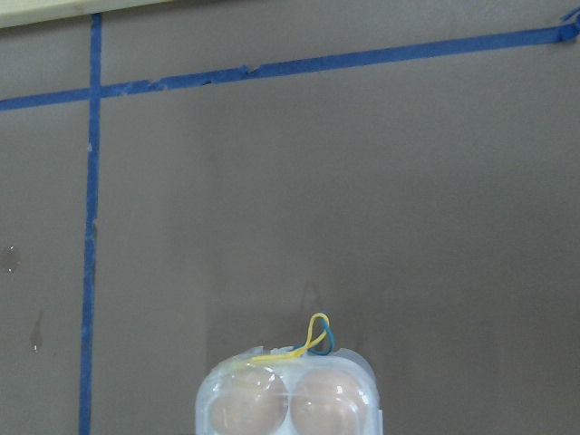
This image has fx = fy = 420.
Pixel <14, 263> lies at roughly 34.3 cm from the camera.
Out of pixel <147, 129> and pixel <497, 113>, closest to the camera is pixel <497, 113>.
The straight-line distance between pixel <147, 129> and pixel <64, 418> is 23.3 cm.
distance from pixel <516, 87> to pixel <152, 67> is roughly 26.2 cm
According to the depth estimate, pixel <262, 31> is 31.1 cm from the camera.
